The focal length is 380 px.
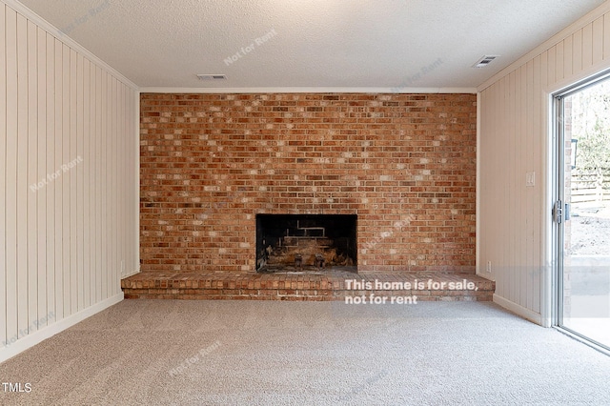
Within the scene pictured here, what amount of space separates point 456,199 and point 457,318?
1658 mm

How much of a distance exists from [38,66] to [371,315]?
354 cm

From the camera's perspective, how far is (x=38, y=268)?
2959 millimetres

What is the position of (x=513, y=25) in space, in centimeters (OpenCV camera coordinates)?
(162, -138, 299)

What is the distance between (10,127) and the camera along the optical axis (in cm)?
268

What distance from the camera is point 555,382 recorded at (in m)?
2.32

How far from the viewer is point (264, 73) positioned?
4.20 meters

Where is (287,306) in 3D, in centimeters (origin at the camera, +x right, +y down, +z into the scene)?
(-19, 109, 406)

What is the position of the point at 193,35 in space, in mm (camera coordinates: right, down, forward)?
(-933, -1406, 3229)

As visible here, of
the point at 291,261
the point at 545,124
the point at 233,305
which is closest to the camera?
the point at 545,124

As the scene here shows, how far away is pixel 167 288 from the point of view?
4.30 m

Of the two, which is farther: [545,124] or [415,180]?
[415,180]

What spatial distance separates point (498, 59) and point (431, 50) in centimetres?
76

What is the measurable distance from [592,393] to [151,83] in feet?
16.0

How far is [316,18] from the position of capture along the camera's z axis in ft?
9.52

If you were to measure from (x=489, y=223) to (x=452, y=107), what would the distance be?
4.89 feet

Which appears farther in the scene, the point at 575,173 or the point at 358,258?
the point at 358,258

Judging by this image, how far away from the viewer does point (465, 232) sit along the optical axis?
4.76 meters

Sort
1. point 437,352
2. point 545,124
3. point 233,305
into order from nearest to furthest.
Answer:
point 437,352 < point 545,124 < point 233,305

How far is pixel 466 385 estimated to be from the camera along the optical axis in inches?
89.8

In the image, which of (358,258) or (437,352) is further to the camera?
(358,258)

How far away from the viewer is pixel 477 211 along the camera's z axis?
474cm

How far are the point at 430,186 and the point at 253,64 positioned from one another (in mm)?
2558
